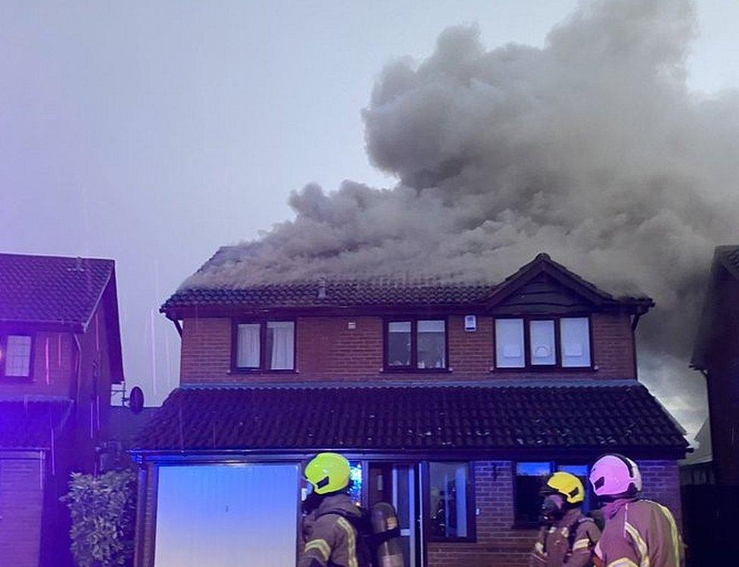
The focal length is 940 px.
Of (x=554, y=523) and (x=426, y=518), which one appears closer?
(x=554, y=523)

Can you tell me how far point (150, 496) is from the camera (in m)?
15.8

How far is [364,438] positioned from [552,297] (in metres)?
4.67

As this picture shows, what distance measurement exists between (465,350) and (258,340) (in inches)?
156

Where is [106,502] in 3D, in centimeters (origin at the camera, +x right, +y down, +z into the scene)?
(-458, 381, 1634)

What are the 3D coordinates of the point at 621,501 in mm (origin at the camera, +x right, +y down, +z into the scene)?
(1318, 1141, 4910)

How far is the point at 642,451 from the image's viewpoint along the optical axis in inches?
598

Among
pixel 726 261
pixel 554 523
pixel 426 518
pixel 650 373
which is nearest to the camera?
pixel 554 523

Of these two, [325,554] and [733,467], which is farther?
[733,467]

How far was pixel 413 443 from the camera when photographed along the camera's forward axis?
15289 millimetres

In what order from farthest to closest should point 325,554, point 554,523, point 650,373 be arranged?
point 650,373, point 554,523, point 325,554

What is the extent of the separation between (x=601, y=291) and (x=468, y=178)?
20.0ft

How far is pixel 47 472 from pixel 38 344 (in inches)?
114

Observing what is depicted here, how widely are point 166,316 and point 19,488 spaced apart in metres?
4.23

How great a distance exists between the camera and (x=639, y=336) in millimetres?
21234

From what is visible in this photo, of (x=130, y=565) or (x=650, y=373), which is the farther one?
(x=650, y=373)

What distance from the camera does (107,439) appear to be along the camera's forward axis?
77.9 feet

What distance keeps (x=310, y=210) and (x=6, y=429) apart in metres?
7.90

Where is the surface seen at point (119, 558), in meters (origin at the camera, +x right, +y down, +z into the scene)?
(-4.36, 4.79, 16.34)

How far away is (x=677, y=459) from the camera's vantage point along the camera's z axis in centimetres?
1545

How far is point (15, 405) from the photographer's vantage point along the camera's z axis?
1898 cm

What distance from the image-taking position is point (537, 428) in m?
15.6

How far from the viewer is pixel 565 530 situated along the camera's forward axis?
24.2ft
